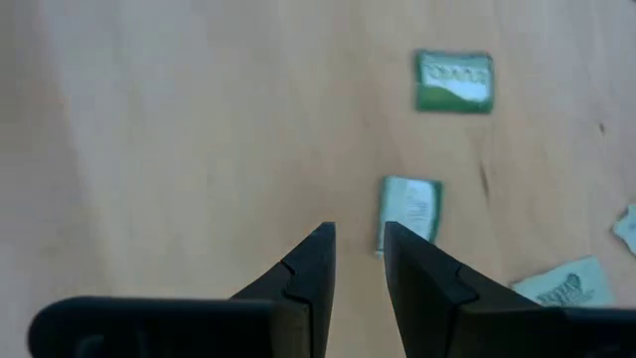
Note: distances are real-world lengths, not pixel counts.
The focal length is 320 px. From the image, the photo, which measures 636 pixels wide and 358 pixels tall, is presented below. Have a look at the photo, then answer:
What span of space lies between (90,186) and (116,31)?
3.76 inches

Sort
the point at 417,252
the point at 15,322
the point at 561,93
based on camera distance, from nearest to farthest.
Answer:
1. the point at 417,252
2. the point at 15,322
3. the point at 561,93

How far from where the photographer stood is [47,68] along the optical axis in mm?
190

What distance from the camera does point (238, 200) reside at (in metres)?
0.195

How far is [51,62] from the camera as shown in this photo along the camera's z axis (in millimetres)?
190

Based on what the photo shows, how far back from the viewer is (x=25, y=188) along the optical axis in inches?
7.32

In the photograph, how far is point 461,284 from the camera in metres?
0.064

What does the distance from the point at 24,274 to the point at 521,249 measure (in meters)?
0.301

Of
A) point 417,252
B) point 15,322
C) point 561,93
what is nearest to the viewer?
point 417,252

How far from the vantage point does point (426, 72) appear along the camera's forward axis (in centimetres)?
20.7

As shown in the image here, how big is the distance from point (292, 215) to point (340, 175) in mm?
38

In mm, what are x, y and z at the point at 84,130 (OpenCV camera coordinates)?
(-141, -31, 190)

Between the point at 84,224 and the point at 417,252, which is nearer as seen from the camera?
the point at 417,252

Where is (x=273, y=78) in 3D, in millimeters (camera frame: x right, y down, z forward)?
(-29, -65, 200)

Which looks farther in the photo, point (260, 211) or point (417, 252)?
point (260, 211)

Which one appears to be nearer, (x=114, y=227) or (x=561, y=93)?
(x=114, y=227)

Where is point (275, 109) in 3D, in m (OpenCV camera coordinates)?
(-0.028, -0.045, 0.199)

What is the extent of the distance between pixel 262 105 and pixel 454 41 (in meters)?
0.132

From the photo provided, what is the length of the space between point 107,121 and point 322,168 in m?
0.132

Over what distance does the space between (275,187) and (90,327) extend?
161 mm

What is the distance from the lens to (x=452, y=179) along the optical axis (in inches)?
8.07

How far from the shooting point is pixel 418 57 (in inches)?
8.14

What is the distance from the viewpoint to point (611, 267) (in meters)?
0.209
